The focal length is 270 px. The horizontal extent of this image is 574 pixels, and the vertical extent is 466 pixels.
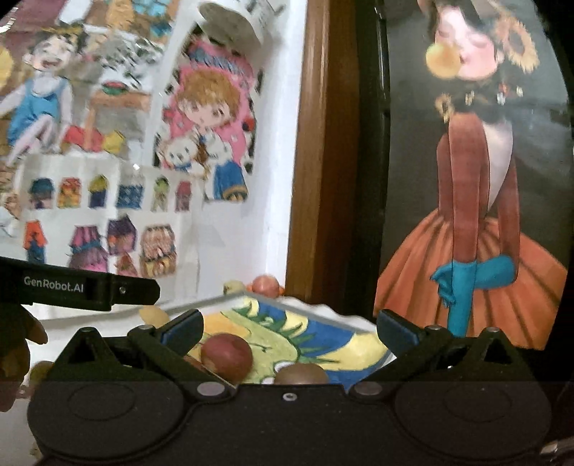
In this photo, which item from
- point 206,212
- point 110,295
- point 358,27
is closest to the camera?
point 110,295

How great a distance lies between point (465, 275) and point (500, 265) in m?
0.11

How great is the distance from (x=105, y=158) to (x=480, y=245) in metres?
0.86

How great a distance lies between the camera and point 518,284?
1.721 feet

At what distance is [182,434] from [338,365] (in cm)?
37.9

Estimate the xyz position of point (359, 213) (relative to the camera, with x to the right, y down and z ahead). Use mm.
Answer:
(209, -102, 783)

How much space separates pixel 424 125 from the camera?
25.14 inches

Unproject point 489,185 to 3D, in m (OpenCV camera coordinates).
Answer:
(0.531, -0.164, 0.557)

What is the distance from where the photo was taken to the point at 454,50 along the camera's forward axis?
535mm

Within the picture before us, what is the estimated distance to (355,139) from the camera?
738 millimetres

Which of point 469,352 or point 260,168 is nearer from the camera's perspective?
point 469,352

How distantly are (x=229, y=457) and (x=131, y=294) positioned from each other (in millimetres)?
145

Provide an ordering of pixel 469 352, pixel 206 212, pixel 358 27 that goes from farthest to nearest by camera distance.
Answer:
pixel 358 27 > pixel 206 212 > pixel 469 352

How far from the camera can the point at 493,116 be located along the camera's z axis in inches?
20.29

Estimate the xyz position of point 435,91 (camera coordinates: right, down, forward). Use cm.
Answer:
(42.5, -45.7, 60.2)

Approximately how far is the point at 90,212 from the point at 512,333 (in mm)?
1017

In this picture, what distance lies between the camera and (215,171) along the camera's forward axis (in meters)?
0.54

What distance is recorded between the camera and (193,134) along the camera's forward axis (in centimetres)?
48.1

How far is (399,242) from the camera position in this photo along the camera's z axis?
2.371 ft

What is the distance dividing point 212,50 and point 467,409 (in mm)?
660

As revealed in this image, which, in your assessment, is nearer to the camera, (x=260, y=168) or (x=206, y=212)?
(x=206, y=212)

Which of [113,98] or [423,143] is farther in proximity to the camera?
[423,143]

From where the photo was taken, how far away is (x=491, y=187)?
0.55 meters
